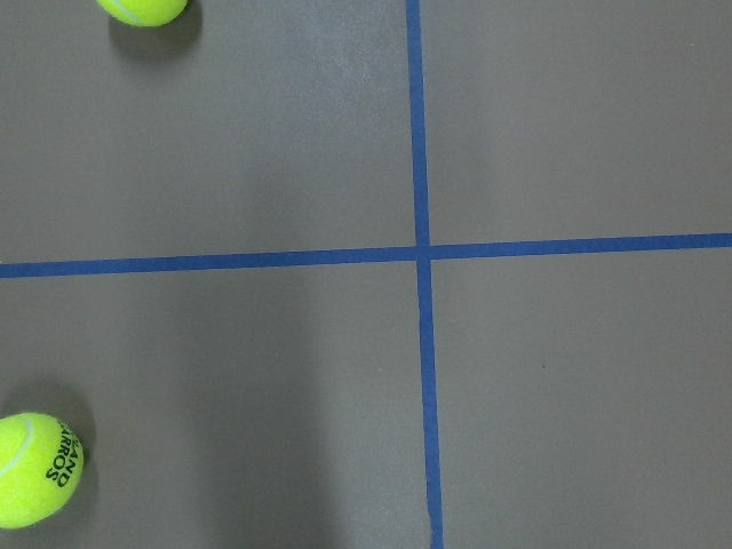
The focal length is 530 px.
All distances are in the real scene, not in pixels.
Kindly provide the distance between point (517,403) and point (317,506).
approximately 159 mm
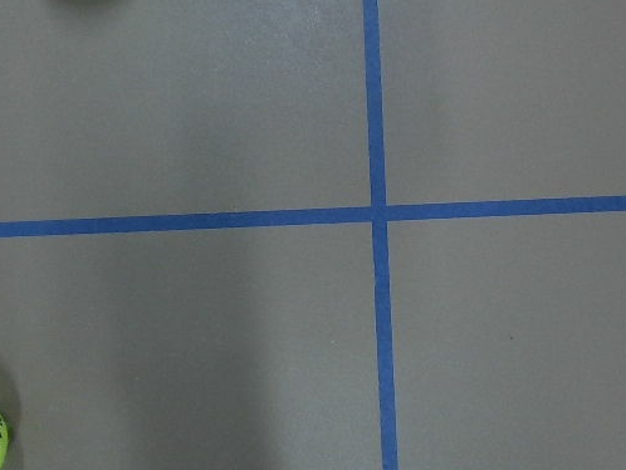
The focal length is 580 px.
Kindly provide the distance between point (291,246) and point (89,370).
approximately 154 mm
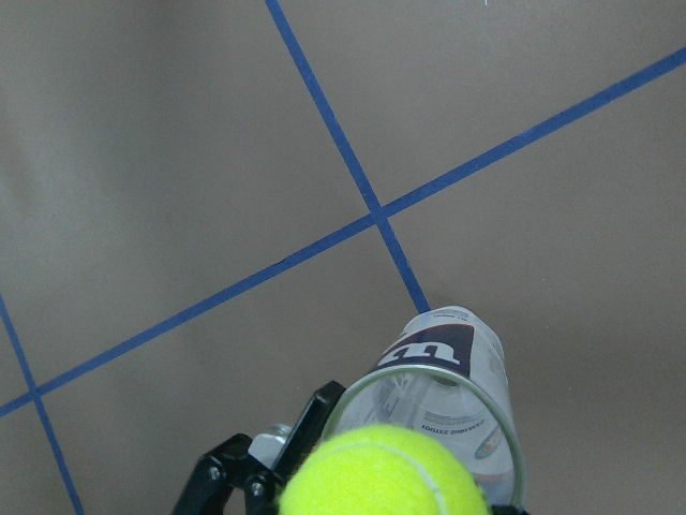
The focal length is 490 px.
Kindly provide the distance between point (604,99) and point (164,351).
approximately 417 mm
